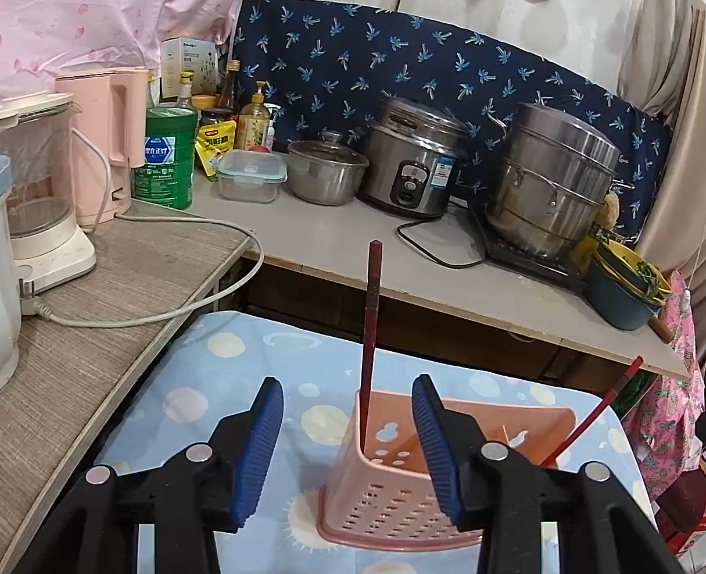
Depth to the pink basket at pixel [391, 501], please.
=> ~20.3 cm
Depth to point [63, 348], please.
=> ~26.6 cm
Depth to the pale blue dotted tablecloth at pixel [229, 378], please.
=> ~38.1 cm
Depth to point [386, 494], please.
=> ~19.8 cm
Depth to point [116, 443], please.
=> ~26.8 cm
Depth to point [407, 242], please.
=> ~72.5 cm
